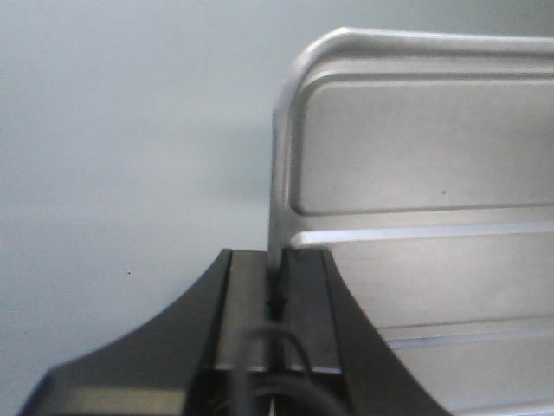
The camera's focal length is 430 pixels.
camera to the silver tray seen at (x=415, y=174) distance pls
about 0.134 m
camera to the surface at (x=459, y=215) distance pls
about 0.143 m
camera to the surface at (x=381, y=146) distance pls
about 0.127 m
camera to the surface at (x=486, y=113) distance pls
about 0.128 m
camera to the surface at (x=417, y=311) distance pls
about 0.156 m
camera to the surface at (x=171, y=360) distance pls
about 0.070 m
